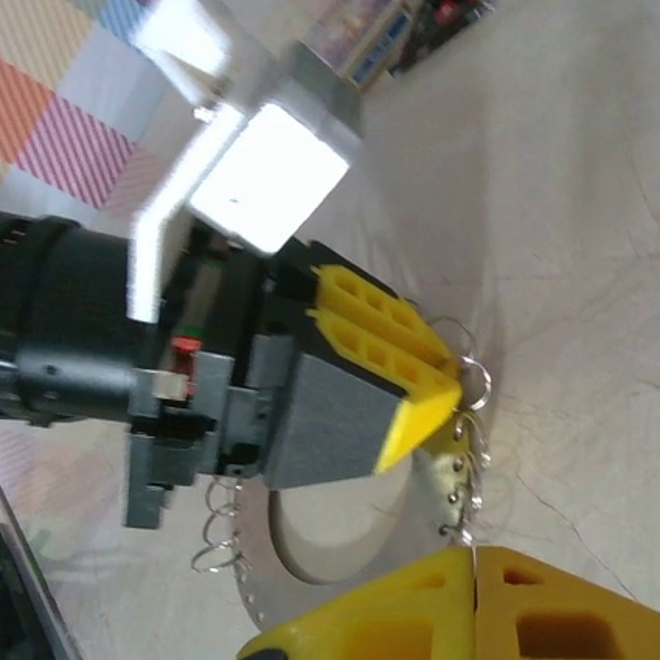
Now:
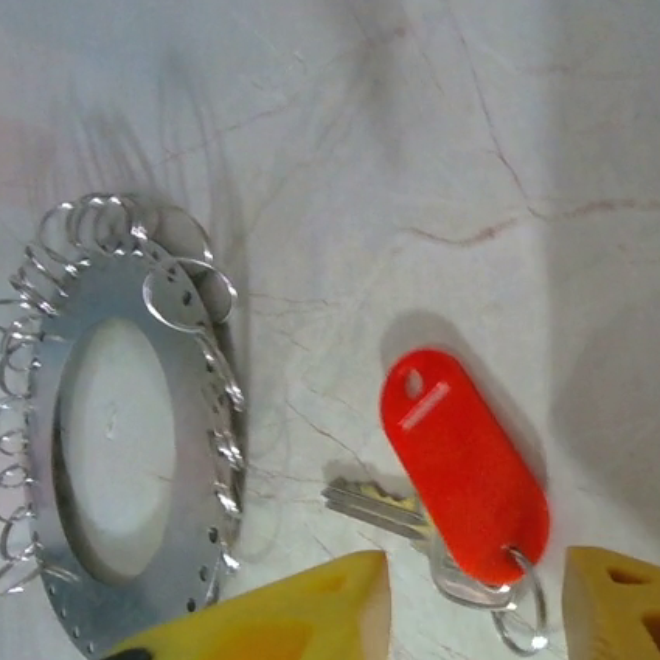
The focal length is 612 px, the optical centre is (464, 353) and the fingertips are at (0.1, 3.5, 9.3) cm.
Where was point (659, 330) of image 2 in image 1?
out of view
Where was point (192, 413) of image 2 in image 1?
[427, 467]
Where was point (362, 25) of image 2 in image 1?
[634, 244]
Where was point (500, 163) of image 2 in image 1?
out of view
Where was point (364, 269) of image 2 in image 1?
[605, 399]
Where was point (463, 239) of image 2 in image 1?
out of view
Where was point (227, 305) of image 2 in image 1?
[480, 395]
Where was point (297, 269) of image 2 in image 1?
[547, 386]
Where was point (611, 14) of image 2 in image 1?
out of view
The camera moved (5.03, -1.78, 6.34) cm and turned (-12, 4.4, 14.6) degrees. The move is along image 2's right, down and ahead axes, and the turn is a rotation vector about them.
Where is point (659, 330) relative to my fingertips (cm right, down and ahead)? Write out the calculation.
Same point in image 1: out of view, so can't triangulate
Estimated depth ~ 9.7 cm
Right of the camera = (x - centre x) * depth / focal length = (659 - 464) * 9.7 / 612 = 3.1 cm
Down from the camera = (y - centre y) * depth / focal length = (330 - 353) * 9.7 / 612 = -0.4 cm
From the fingertips = (right, down, depth) - fingertips = (3.1, -0.4, 9.7) - (0.1, 3.5, 9.3) = (3.0, -3.9, 0.4) cm
Between the fingers? no
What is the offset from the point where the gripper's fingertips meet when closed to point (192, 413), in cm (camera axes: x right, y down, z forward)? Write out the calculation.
Same point in image 1: (427, 467)
Lens distortion: small
Without the rotation = (427, 467) rotated by (12, -4.4, -14.6) degrees = (394, 351)
Shift in x = 394 - 192 = 202 px
Pixels from centre = 394 - 464 = -70 px
Depth = (focal length * move right - pixels from centre * move ahead) / shift = (612 * 5.03 - (-70) * 6.34) / 202 = (3078.36 - (-443.8)) / 202 = 3522.16 / 202 = 17.4 cm
Right of the camera = (x - centre x) * depth / focal length = (192 - 464) * 17.4 / 612 = -7.7 cm
Down from the camera = (y - centre y) * depth / focal length = (413 - 353) * 17.4 / 612 = 1.7 cm
From the fingertips = (right, down, depth) - fingertips = (-7.7, 1.7, 17.4) - (0.1, 3.5, 9.3) = (-7.8, -1.8, 8.1) cm
Between the fingers? no
